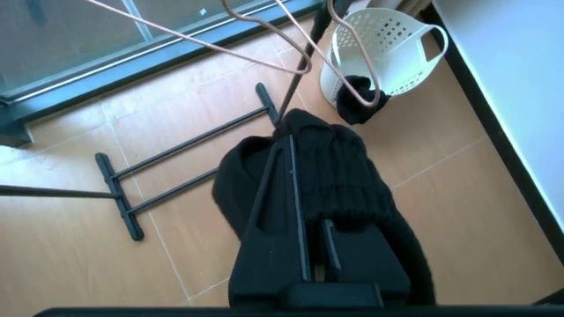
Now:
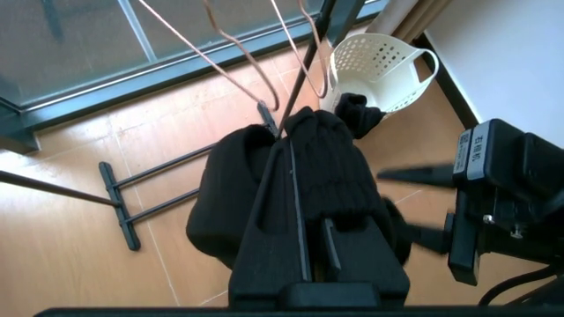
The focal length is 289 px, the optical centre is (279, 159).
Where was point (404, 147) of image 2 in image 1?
[407, 128]
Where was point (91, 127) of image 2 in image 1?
[83, 116]
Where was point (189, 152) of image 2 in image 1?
[188, 140]
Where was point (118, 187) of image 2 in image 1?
[117, 179]
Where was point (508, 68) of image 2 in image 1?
[521, 42]
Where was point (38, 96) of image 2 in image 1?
[24, 86]
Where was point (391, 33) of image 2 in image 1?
[397, 7]
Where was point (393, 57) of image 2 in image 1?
[399, 33]
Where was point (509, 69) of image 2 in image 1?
[523, 43]
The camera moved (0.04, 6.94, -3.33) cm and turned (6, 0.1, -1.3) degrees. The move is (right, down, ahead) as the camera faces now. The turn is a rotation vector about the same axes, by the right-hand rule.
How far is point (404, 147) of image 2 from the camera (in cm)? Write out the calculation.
Match in image 1: (407, 128)
Lens distortion: small
With the camera's turn undone = (407, 128) rotated by (-6, -0.1, 1.3) degrees = (406, 161)
Parallax in y = 161 − 147 = 14 px
Pixels from centre = 161 − 159 = 2 px
Depth = (focal length × move down − pixels from centre × move ahead) / parallax = (289 × 6.94 − 2 × (-3.33)) / 14 = (2005.66 − (-6.66)) / 14 = 2012.32 / 14 = 143.7 cm
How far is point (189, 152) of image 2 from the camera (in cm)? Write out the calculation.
Match in image 1: (188, 140)
Lens distortion: small
With the camera's turn undone = (188, 140) rotated by (-6, -0.1, 1.3) degrees = (188, 168)
Parallax in y = 168 − 152 = 16 px
Pixels from centre = 168 − 159 = 9 px
Depth = (focal length × move down − pixels from centre × move ahead) / parallax = (289 × 6.94 − 9 × (-3.33)) / 16 = (2005.66 − (-29.97)) / 16 = 2035.63 / 16 = 127.2 cm
